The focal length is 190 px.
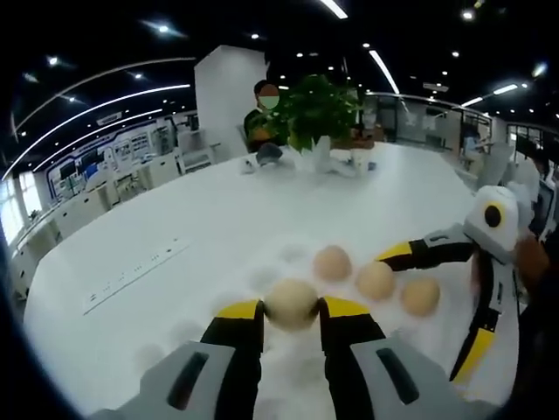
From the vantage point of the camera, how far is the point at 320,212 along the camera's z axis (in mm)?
380

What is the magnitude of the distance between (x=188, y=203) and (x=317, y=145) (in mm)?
436

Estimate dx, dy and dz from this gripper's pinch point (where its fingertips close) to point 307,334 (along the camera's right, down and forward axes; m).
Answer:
(0.020, 0.051, 0.006)

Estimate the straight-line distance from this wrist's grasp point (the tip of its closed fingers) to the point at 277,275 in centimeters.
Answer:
7.4

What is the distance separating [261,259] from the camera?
0.718 feet

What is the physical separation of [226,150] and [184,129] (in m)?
2.98

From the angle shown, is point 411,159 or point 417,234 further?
point 411,159

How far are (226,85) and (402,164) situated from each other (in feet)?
9.86

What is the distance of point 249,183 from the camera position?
1.920ft

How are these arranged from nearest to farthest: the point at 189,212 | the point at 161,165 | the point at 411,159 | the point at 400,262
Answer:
1. the point at 400,262
2. the point at 189,212
3. the point at 411,159
4. the point at 161,165

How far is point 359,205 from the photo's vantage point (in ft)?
1.29

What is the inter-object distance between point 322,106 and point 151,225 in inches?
22.81

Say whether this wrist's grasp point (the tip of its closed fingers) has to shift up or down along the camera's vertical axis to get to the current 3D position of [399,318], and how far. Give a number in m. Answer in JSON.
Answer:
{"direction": "down", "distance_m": 0.045}

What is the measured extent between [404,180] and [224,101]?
3137 mm

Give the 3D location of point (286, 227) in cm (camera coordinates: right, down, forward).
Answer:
(0.0, 2.7, 33.7)

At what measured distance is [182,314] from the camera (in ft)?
0.48

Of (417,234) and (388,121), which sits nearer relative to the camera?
(417,234)

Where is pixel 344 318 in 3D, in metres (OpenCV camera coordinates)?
(0.028, 0.052, 0.077)

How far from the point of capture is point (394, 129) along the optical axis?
4773 mm

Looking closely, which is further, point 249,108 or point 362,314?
point 249,108

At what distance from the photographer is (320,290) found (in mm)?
170

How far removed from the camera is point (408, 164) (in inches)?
28.13

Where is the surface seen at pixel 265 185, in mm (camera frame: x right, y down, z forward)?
(-64, -85, 553)

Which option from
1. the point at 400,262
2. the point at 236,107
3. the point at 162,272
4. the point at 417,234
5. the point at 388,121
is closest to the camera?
the point at 400,262

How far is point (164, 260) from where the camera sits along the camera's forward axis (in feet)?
0.88

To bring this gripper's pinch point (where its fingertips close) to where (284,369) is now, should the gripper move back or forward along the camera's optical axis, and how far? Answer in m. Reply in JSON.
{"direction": "back", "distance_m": 0.022}

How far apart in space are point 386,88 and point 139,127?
7368 mm
